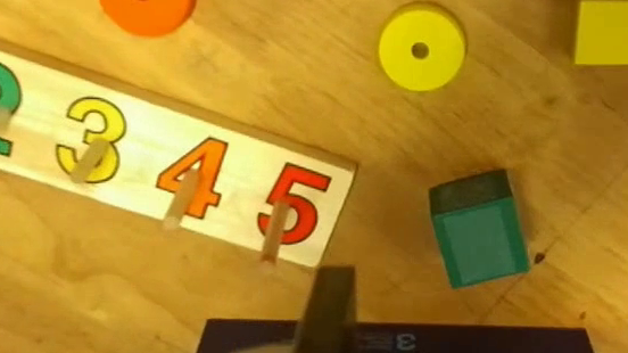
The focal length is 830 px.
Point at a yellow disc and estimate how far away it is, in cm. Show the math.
Location: (423, 74)
Endpoints: (422, 3), (422, 91)
Span in the image = 91 - 3 = 88 px
Real span ≈ 3.7 cm
Distance = focal length · real span / span in the image = 830 · 3.7 / 88 = 34.9 cm
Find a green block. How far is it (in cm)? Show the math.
Location: (482, 241)
Endpoints: (465, 178), (491, 281)
Span in the image = √((491 - 465)² + (281 - 178)²) = 106 px
Real span ≈ 4.8 cm
Distance = focal length · real span / span in the image = 830 · 4.8 / 106 = 37.6 cm
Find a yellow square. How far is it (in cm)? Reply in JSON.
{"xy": [616, 32], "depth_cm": 34.5}
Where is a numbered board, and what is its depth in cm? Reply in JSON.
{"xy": [38, 123], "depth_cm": 35.8}
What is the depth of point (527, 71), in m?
0.36
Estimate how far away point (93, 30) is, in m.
0.35
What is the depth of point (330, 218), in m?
0.38
